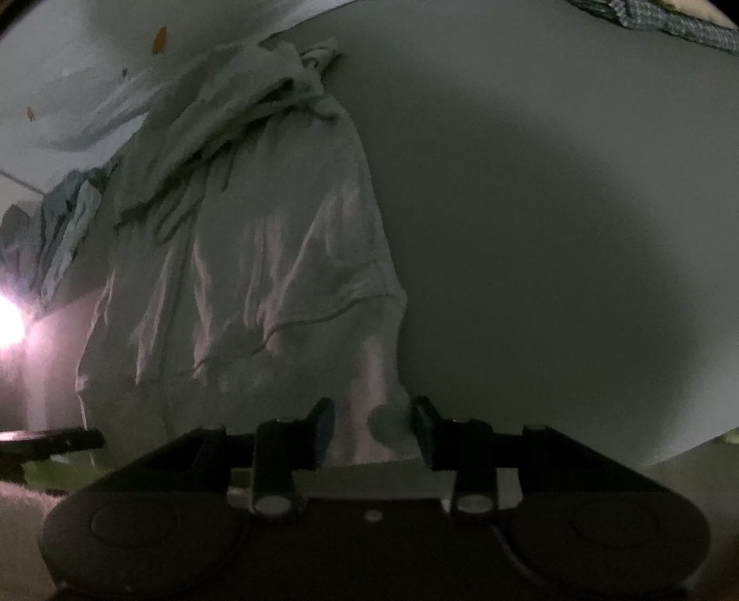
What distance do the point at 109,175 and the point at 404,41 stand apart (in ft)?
2.044

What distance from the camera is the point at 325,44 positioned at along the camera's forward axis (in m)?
0.309

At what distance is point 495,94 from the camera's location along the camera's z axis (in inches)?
8.39

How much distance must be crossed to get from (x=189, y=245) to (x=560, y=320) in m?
0.282

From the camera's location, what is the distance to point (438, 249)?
0.593 feet

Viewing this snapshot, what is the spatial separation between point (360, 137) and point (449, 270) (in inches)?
5.42

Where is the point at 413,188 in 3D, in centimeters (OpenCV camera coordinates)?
(2.2, -8.1, 20.1)

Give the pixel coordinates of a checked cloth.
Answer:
(669, 18)

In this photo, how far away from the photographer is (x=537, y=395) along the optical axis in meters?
0.142

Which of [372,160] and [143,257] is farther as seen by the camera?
[143,257]

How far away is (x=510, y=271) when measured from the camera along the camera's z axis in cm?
16.3

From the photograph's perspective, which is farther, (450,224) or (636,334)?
(450,224)

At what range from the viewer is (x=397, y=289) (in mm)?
180

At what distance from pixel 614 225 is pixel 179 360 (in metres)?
0.289

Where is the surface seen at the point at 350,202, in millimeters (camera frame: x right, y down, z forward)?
(-18, -74, 210)

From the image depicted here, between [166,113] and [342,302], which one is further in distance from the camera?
[166,113]

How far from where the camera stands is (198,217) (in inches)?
10.67

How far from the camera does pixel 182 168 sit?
31.6 centimetres
